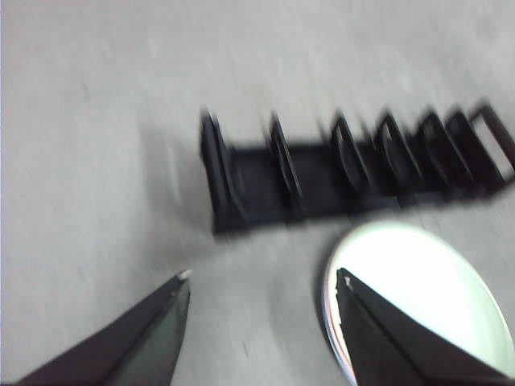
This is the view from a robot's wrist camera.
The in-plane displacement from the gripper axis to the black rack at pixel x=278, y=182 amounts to 0.02 m to the right and 0.08 m down.
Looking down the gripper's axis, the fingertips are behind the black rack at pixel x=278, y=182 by 0.34 m.
